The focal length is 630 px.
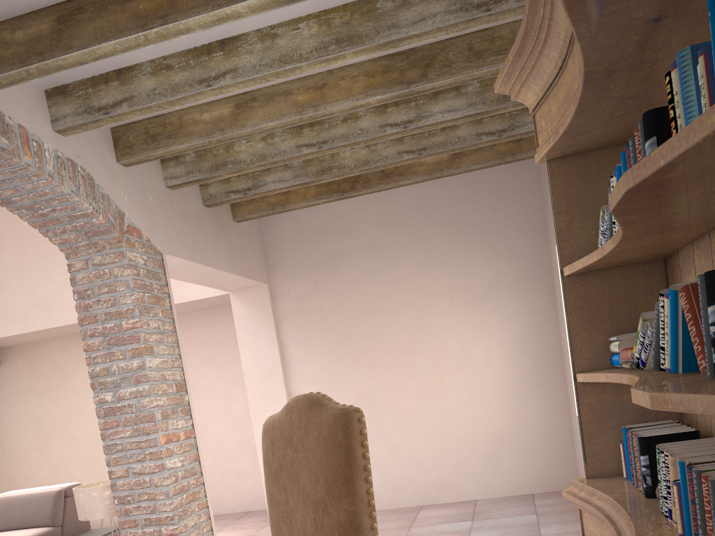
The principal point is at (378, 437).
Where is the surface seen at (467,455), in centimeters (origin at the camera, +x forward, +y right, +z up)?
(575, 80, -17)

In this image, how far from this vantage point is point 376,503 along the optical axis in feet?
19.6

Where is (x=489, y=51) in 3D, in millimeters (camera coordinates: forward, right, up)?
(3212, 559, 1958)

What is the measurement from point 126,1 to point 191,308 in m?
4.27

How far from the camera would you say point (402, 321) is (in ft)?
18.7

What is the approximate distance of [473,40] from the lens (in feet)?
10.6

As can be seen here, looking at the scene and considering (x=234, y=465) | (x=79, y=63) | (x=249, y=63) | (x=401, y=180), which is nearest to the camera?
(x=79, y=63)

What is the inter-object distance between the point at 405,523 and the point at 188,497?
1967 millimetres

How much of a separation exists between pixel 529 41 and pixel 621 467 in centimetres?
107

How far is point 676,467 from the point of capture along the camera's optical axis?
1.15 m

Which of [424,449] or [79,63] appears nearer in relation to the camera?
[79,63]

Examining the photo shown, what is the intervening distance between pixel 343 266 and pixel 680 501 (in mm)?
4994

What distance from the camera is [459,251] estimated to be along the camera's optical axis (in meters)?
5.54

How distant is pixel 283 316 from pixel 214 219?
1238mm

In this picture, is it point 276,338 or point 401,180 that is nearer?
point 401,180

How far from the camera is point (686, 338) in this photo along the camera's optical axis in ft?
3.35

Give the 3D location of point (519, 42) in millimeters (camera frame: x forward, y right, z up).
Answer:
(1448, 322, 902)

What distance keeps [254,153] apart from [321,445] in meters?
3.01

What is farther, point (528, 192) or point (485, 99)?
point (528, 192)

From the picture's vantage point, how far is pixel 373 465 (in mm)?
5932

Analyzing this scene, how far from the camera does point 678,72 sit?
2.72ft

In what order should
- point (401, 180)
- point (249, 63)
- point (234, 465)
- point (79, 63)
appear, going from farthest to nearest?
point (234, 465)
point (401, 180)
point (249, 63)
point (79, 63)

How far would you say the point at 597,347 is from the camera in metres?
1.70
